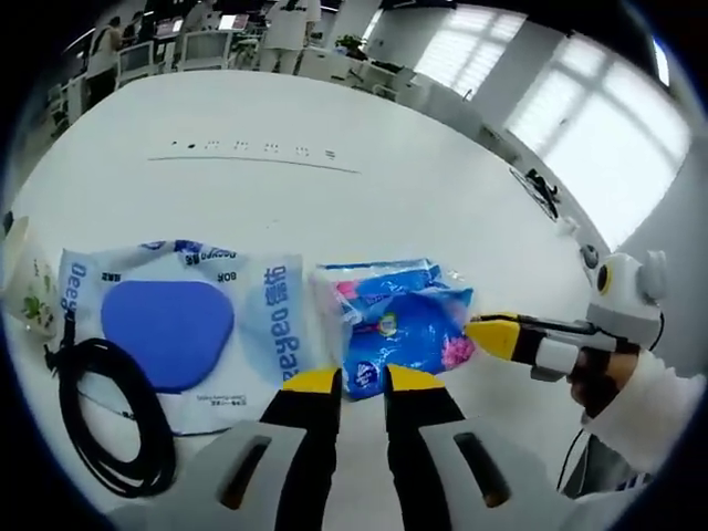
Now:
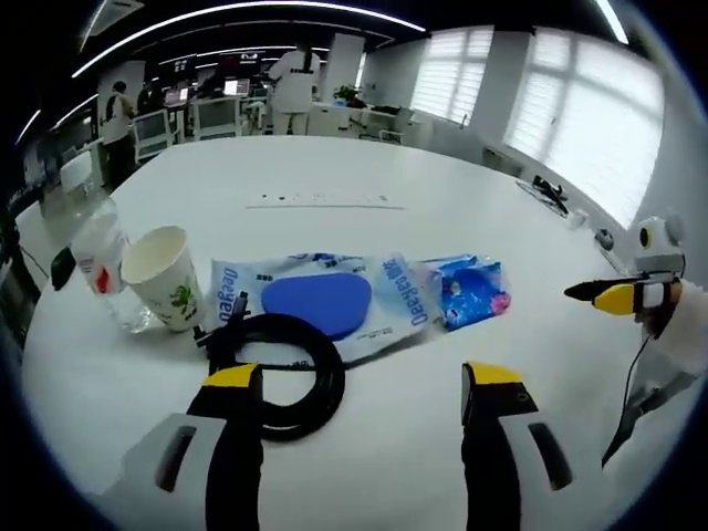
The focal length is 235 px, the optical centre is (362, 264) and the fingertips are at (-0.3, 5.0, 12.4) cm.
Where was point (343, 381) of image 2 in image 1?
[171, 456]
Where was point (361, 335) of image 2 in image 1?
[202, 396]
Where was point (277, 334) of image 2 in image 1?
[108, 368]
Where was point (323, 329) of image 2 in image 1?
[153, 376]
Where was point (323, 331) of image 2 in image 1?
[152, 380]
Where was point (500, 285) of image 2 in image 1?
[464, 324]
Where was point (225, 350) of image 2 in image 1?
[70, 376]
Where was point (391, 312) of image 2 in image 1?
[254, 365]
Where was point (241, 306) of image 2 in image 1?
[71, 329]
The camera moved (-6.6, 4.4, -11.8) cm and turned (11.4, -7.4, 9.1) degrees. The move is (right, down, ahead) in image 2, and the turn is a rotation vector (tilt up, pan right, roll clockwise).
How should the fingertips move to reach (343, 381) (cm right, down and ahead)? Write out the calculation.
In image 1: (171, 456)
Lens distortion: too large to triangulate
Depth by eye ~ 16.7 cm
Right of the camera ~ -1.4 cm
Down from the camera ~ 9.1 cm
Offset = (right, down, depth) - fingertips = (-1.4, 9.1, 16.7) - (-0.3, 5.0, 12.4) = (-1.1, 4.1, 4.3) cm
Between the fingers? no
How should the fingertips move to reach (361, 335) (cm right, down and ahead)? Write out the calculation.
In image 1: (202, 396)
Lens distortion: too large to triangulate
Depth by eye ~ 20.6 cm
Right of the camera ~ -0.1 cm
Down from the camera ~ 6.4 cm
Offset = (right, down, depth) - fingertips = (-0.1, 6.4, 20.6) - (-0.3, 5.0, 12.4) = (0.2, 1.4, 8.2) cm
Between the fingers? no
